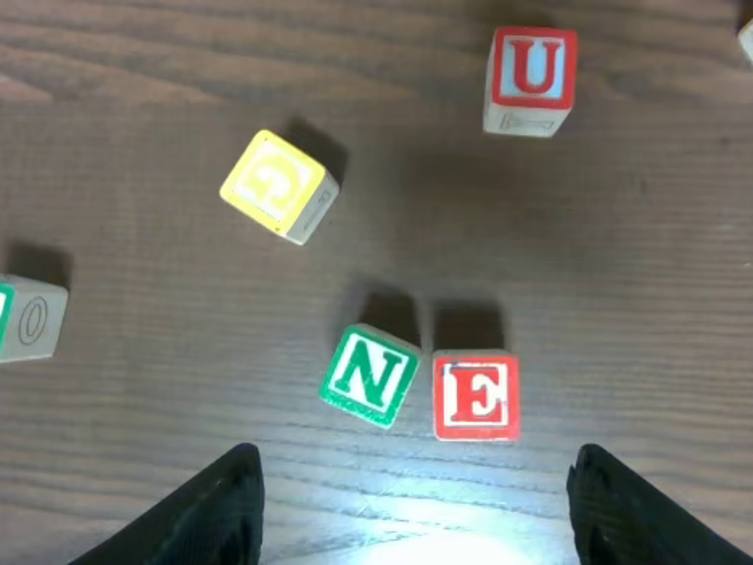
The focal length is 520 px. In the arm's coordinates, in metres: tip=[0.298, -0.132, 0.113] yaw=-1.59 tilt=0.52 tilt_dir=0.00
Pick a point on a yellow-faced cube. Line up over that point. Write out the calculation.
Yellow-faced cube: at (282, 187)
Going straight down, the gripper lands at: (414, 388)
Error right in the picture ≈ -0.049 m
Error up in the picture ≈ 0.077 m
Picture right, in the arm's axes = (cos(yaw), sin(yaw)) = (cos(-1.59), sin(-1.59)) = (-0.019, -1.000)
Picture up, in the arm's axes = (-sin(yaw), cos(yaw)) = (1.000, -0.019)
Move = error right × picture right + error up × picture up = -0.049 × (-0.019, -1.000) + 0.077 × (1.000, -0.019) = (0.078, 0.048) m
Goal = tip + move = (0.298, -0.132) + (0.078, 0.048) = (0.376, -0.084) m
Length of the move = √(0.078² + 0.048²) = 0.092 m
Lined up before moving (within 0.02 m)? 0.092 ≥ 0.02, so no
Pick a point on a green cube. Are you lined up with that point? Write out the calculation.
Green cube: at (374, 364)
Going straight down, the gripper lands at: (414, 388)
Error right in the picture ≈ -0.015 m
Error up in the picture ≈ 0.013 m
Picture right, in the arm's axes = (cos(yaw), sin(yaw)) = (cos(-1.59), sin(-1.59)) = (-0.019, -1.000)
Picture up, in the arm's axes = (-sin(yaw), cos(yaw)) = (1.000, -0.019)
Move = error right × picture right + error up × picture up = -0.015 × (-0.019, -1.000) + 0.013 × (1.000, -0.019) = (0.013, 0.015) m
Goal = tip + move = (0.298, -0.132) + (0.013, 0.015) = (0.311, -0.117) m
Length of the move = √(0.013² + 0.015²) = 0.01985 m
Lined up (within 0.02 m)? 0.01985 < 0.02, so yes
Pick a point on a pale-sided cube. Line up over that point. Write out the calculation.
Pale-sided cube: at (531, 58)
Going straight down, the gripper lands at: (414, 388)
Error right in the picture ≈ 0.042 m
Error up in the picture ≈ 0.124 m
Picture right, in the arm's axes = (cos(yaw), sin(yaw)) = (cos(-1.59), sin(-1.59)) = (-0.019, -1.000)
Picture up, in the arm's axes = (-sin(yaw), cos(yaw)) = (1.000, -0.019)
Move = error right × picture right + error up × picture up = 0.042 × (-0.019, -1.000) + 0.124 × (1.000, -0.019) = (0.123, -0.044) m
Goal = tip + move = (0.298, -0.132) + (0.123, -0.044) = (0.421, -0.176) m
Length of the move = √(0.123² + (-0.044)²) = 0.131 m
Lined up before moving (within 0.02 m)? 0.131 ≥ 0.02, so no
